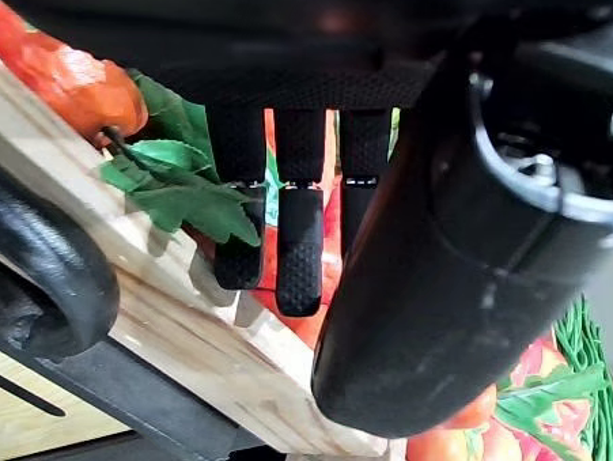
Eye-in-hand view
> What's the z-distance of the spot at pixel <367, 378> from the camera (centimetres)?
8.9
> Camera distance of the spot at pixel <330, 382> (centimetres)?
9.9
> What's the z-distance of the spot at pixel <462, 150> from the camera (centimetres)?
5.0
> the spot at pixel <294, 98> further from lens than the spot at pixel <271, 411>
no
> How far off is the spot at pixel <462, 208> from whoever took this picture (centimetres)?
5.2
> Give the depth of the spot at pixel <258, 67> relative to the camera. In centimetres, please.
6.2
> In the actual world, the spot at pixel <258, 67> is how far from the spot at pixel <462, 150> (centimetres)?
3.3
